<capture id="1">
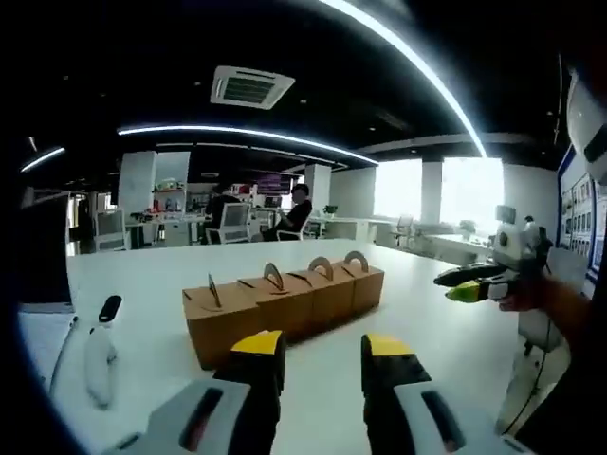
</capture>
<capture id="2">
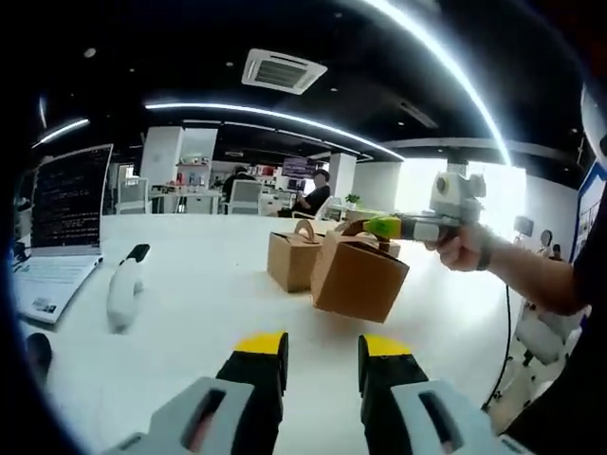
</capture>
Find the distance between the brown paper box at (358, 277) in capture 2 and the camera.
approx. 0.21m
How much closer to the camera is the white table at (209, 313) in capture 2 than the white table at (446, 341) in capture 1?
0.05m
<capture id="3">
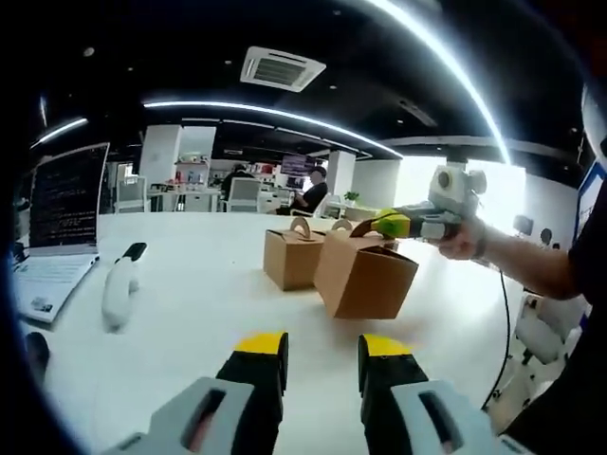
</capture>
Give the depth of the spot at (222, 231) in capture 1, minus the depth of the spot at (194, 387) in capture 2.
2.34m
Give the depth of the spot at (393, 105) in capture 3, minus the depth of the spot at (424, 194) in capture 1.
-1.50m
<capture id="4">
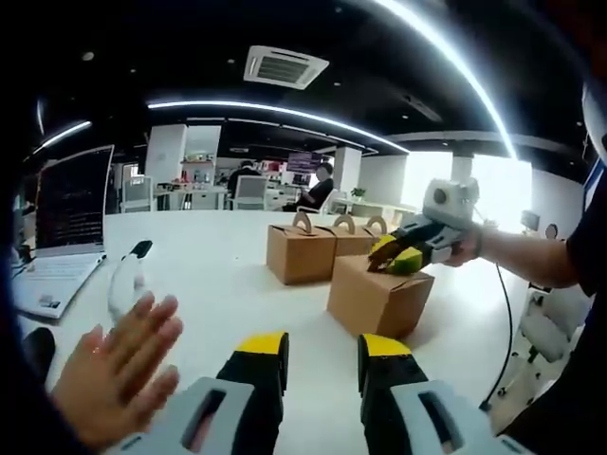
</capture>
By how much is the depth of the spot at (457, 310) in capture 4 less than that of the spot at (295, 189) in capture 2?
3.13m
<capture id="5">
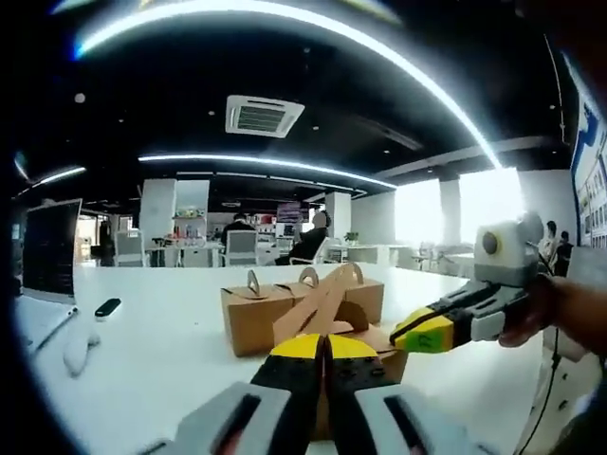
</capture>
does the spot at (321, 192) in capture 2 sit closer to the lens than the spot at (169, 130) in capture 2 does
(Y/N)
Y
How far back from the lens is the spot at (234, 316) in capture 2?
approx. 0.24m
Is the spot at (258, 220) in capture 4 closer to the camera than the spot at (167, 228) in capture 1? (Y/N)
Y
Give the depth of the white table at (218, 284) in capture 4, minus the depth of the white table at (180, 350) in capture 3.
0.14m
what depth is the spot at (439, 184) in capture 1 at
approx. 3.81m
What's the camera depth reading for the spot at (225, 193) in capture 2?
approx. 2.61m
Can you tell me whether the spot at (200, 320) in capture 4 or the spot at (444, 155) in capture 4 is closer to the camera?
the spot at (200, 320) in capture 4
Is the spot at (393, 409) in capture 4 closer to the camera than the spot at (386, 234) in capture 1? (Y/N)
Y
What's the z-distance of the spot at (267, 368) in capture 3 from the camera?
approx. 0.07m
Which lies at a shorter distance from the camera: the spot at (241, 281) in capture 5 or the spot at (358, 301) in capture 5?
the spot at (358, 301) in capture 5
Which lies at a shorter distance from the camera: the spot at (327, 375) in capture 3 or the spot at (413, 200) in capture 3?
the spot at (327, 375) in capture 3
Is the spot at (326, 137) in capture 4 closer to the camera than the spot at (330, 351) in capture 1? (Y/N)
N
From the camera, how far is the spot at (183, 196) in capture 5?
approx. 3.25m
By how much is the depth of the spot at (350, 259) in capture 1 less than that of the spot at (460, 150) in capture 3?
2.87m
